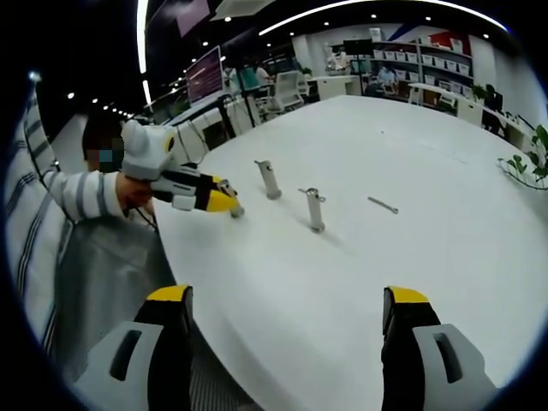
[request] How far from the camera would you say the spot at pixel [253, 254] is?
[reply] Roughly 23.4cm
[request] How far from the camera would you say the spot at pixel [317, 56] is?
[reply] Roughly 400.4cm
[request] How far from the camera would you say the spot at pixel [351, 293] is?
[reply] Roughly 16.5cm
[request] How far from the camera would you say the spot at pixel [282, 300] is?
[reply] Roughly 17.8cm
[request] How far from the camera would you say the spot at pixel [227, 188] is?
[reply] Roughly 26.2cm
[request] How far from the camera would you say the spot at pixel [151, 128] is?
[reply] Roughly 17.3cm
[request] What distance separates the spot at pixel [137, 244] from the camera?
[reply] Roughly 25.3cm
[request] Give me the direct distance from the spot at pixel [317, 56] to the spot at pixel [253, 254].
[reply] Roughly 613.2cm
